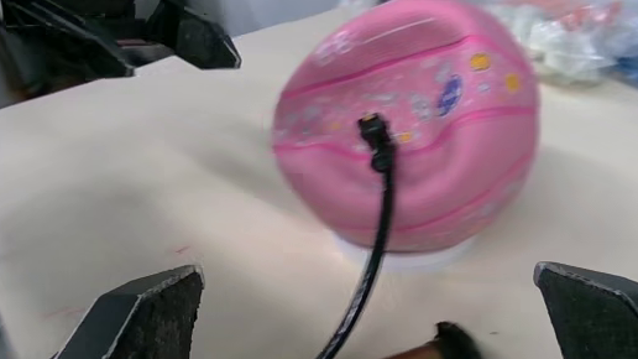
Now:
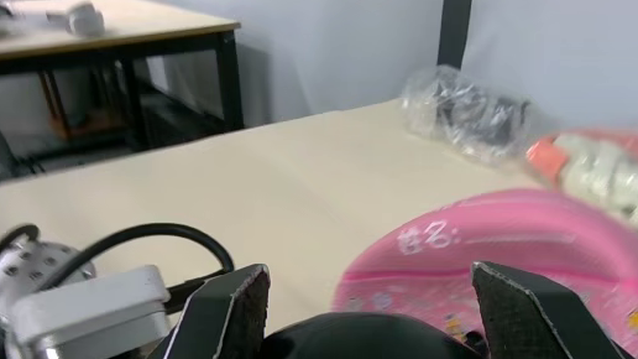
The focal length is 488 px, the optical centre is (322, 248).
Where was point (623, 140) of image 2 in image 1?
[537, 2]
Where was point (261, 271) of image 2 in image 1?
on the gripper
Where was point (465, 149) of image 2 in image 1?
hidden
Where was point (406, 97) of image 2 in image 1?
out of view
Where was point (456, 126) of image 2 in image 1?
hidden
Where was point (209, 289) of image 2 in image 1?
on the gripper
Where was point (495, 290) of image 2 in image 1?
on the gripper
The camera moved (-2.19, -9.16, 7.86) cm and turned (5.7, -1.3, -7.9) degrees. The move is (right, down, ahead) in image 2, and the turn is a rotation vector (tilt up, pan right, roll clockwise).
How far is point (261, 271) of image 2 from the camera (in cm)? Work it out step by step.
Match in image 1: it moves with the camera, so can't triangulate
Depth by eye: about 9.2 cm
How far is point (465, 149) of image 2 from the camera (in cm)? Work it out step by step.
Match in image 1: hidden, so can't triangulate
Depth by eye: about 71.9 cm
